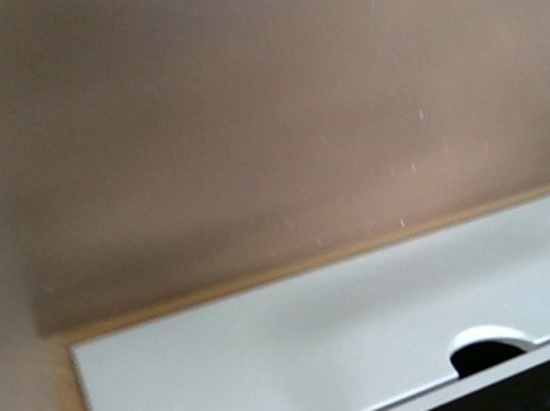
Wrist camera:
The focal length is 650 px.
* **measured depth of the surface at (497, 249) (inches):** 13.8
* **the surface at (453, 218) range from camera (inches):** 14.9
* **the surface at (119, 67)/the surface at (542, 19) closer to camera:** surface at (119, 67)
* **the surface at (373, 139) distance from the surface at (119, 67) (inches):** 5.2
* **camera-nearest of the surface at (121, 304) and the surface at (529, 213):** surface at (121, 304)
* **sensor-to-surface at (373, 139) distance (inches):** 13.0
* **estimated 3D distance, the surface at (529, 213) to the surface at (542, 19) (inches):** 4.1
